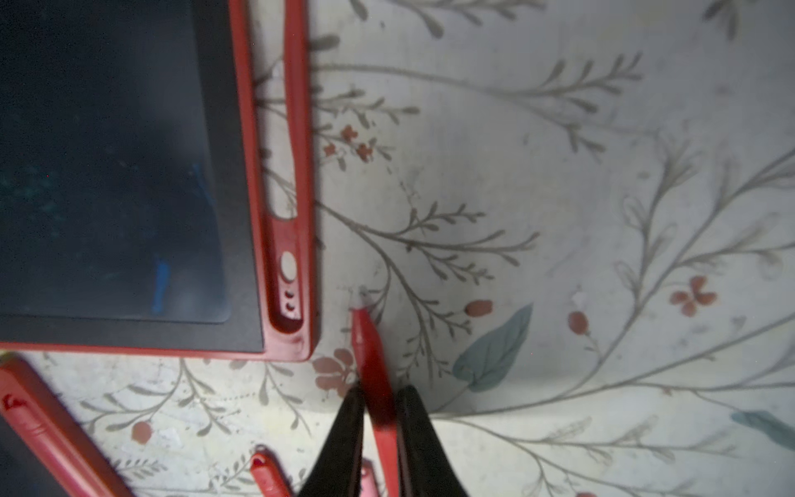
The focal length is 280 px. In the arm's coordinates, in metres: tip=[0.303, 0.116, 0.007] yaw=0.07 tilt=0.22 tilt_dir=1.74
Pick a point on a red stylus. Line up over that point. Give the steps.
Red stylus: pixel (368, 349)
Going straight down, the gripper lands at: (387, 402)
Offset right in the image ~ -0.006 m
Offset up in the image ~ 0.020 m
Image right, in the arm's axes = (cos(yaw), sin(yaw)) = (cos(0.07), sin(0.07)) = (0.998, 0.070)
Image up, in the arm's axes = (-sin(yaw), cos(yaw)) = (-0.070, 0.998)
Move = offset right * image right + offset up * image up = -0.006 * (0.998, 0.070) + 0.020 * (-0.070, 0.998) = (-0.007, 0.020) m
Goal = tip + move = (0.303, 0.116) + (-0.007, 0.020) = (0.296, 0.136) m
Distance to move = sqrt((-0.007)**2 + 0.020**2) = 0.021 m
Lined up already (within 0.02 m)? 0.021 >= 0.02, so no
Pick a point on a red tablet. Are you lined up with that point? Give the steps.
Red tablet: pixel (145, 242)
Going straight down, the gripper lands at: (387, 402)
Offset right in the image ~ -0.069 m
Offset up in the image ~ 0.053 m
Image right, in the arm's axes = (cos(yaw), sin(yaw)) = (cos(0.07), sin(0.07)) = (0.998, 0.070)
Image up, in the arm's axes = (-sin(yaw), cos(yaw)) = (-0.070, 0.998)
Move = offset right * image right + offset up * image up = -0.069 * (0.998, 0.070) + 0.053 * (-0.070, 0.998) = (-0.073, 0.048) m
Goal = tip + move = (0.303, 0.116) + (-0.073, 0.048) = (0.230, 0.164) m
Distance to move = sqrt((-0.073)**2 + 0.048**2) = 0.087 m
Lined up (within 0.02 m)? 0.087 >= 0.02, so no
